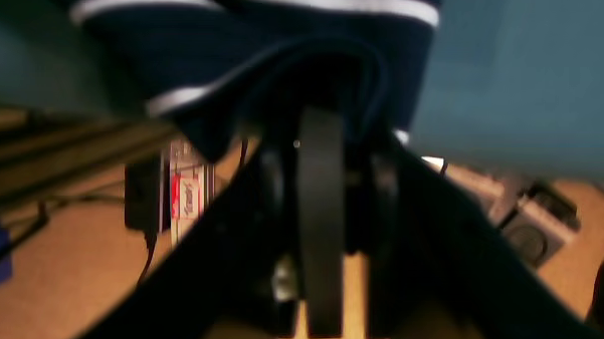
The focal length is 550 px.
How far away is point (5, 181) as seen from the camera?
18.12 inches

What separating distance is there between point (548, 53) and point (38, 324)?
1.245 metres

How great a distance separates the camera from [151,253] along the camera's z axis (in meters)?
1.090

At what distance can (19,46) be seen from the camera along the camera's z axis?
19.5 cm

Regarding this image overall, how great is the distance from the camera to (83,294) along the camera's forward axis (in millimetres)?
1150

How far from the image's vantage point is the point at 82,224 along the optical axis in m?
1.113

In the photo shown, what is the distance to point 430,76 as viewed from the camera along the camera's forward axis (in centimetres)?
15.8

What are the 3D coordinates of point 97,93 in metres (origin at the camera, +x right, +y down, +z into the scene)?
(-0.070, -0.026, 0.196)

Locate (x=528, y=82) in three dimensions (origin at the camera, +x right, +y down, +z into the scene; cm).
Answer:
(6.5, -2.5, 15.4)

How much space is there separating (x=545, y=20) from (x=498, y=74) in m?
0.019

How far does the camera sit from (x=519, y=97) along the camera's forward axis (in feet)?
0.509

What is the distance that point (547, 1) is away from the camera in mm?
149

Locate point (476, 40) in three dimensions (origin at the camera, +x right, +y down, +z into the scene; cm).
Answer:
(5.0, -3.7, 15.4)

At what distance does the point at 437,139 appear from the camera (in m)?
0.162
